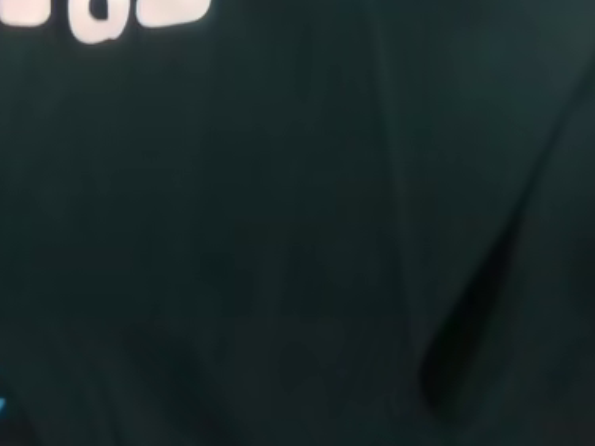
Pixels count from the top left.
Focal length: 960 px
Operator: Any idea how far the spot at pixel <10, 372> is from the spot at pixel <283, 49>? (Unit: inches)
Robot: about 5.8 in
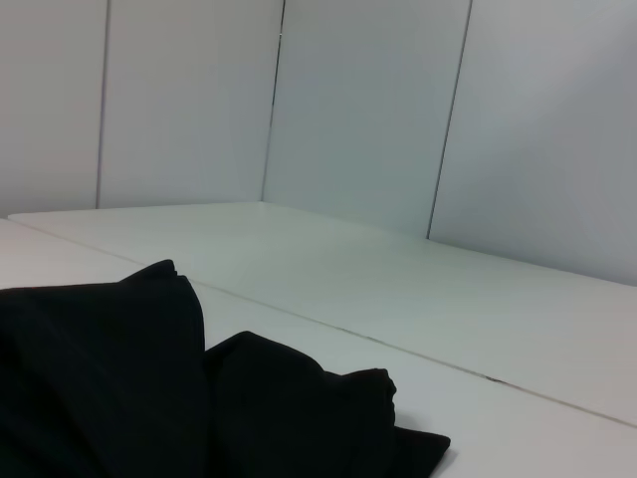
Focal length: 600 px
Operator: Any idea how far the spot at pixel <354, 461> is from the spot at pixel <106, 255>? (Unit: inches)
Robot: about 19.1 in
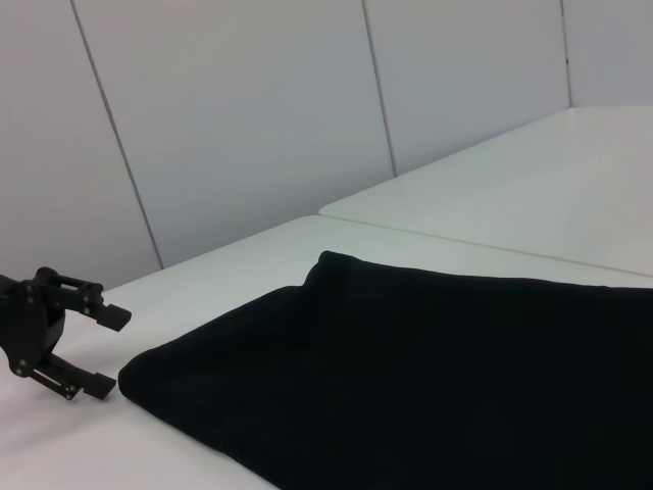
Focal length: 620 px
Operator: Any idea how far the spot at pixel <517, 308> is from the spot at pixel <497, 425>? (Unit: inches)
Robot: about 5.6 in
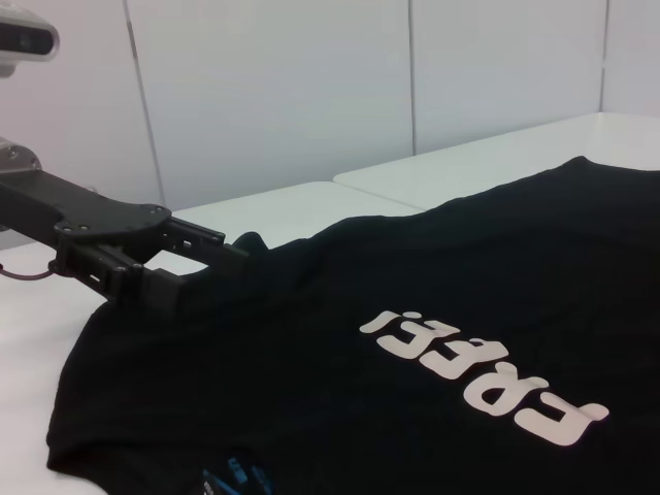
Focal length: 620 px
Operator: Any idea how far the spot at pixel <402, 176> is from the spot at pixel <517, 87>? (Unit: inches)
Robot: about 12.7 in
